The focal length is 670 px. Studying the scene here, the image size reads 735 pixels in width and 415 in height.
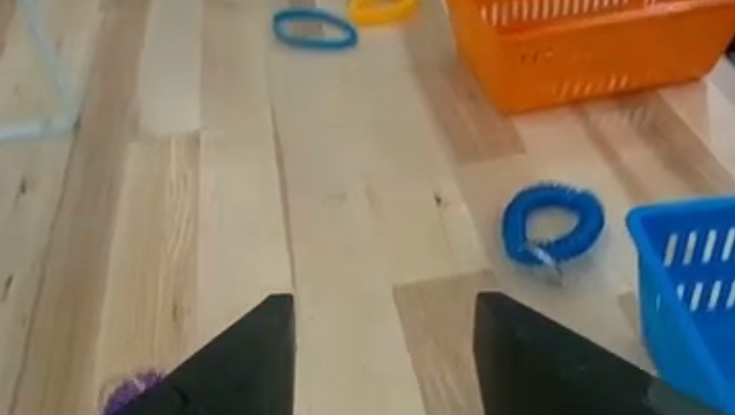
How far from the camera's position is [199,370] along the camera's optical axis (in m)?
0.075

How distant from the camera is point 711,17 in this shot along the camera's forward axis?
14.05 inches

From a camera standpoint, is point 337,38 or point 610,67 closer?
point 610,67

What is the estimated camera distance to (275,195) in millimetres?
350

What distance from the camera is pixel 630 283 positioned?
29.1 centimetres

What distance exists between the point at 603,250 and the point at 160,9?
0.392 metres

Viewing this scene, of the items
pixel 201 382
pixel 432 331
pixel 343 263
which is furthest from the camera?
pixel 343 263

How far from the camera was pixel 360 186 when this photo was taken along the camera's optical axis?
1.148ft

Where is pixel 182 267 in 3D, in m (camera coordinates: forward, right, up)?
(0.316, -0.089, -0.029)

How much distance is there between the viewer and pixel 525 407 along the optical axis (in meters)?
0.086

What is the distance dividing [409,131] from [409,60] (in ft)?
0.249

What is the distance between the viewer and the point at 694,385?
20.9 cm

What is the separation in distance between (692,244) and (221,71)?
0.312m

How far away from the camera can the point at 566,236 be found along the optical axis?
0.300 m

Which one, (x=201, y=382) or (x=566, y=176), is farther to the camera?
(x=566, y=176)

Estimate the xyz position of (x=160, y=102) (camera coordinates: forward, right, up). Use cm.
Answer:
(42.4, -13.4, 6.8)

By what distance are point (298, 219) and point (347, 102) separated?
0.104m

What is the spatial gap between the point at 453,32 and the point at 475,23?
61mm

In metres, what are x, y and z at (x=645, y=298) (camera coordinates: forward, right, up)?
(0.252, 0.102, -0.033)

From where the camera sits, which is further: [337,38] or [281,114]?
[337,38]

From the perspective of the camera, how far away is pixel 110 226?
13.43 inches

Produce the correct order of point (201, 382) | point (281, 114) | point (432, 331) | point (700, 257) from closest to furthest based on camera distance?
1. point (201, 382)
2. point (700, 257)
3. point (432, 331)
4. point (281, 114)

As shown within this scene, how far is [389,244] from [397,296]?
0.103 ft
